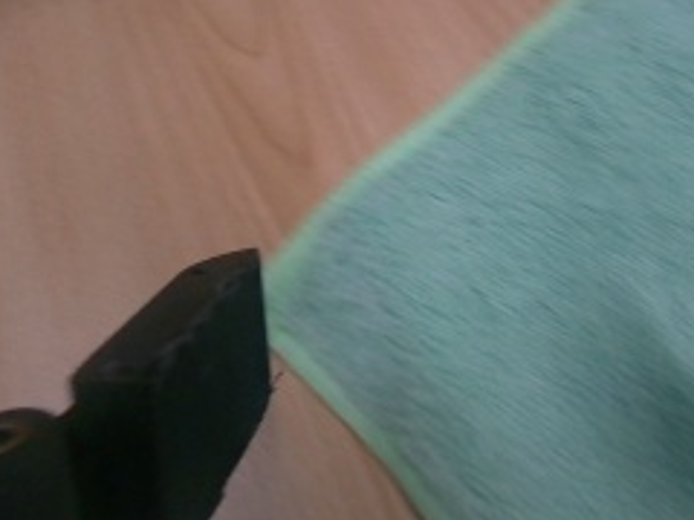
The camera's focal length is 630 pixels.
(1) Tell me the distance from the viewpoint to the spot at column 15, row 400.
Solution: Roughly 150 millimeters
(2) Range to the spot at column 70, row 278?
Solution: Roughly 161 millimeters
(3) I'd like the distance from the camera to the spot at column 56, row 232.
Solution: Roughly 168 millimeters
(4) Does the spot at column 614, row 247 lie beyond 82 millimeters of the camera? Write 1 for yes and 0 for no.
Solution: 1
